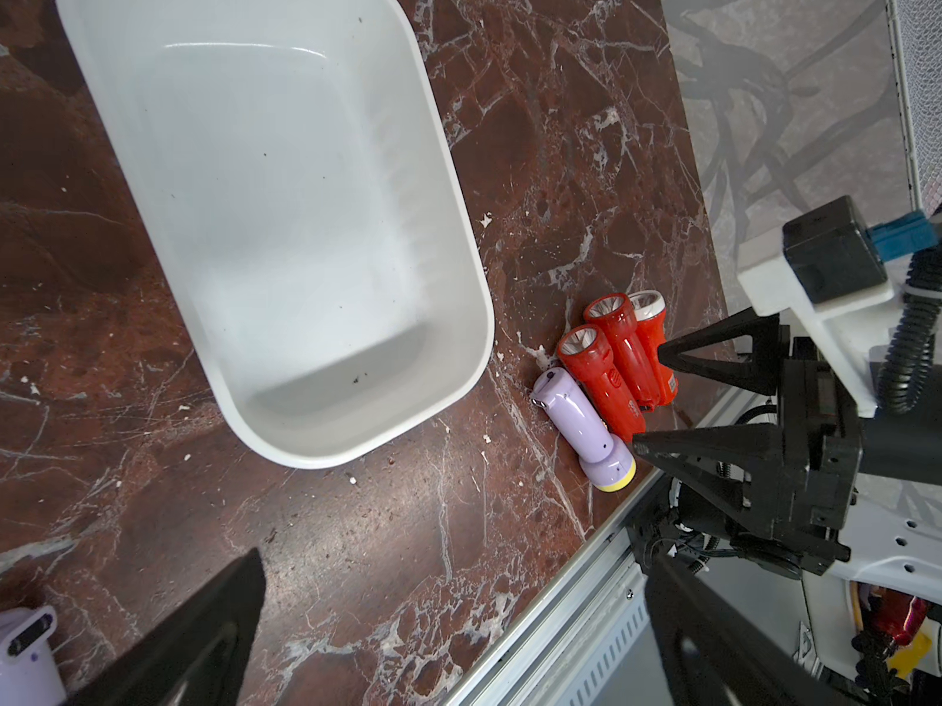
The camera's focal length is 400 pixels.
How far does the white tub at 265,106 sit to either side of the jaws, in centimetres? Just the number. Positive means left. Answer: 12
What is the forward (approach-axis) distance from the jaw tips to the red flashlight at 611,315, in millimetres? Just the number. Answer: 291
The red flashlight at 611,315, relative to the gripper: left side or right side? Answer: right
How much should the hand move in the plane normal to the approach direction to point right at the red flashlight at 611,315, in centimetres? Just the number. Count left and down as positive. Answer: (-15, 5)
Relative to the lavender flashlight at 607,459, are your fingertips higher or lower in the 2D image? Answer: lower
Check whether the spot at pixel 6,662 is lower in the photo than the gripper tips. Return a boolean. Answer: true
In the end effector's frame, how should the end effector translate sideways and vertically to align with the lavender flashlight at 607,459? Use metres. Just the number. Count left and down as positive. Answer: (-0.14, 0.16)
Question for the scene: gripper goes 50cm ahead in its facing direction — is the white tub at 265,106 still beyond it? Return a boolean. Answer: false
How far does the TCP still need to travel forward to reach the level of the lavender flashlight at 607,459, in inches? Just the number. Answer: 9
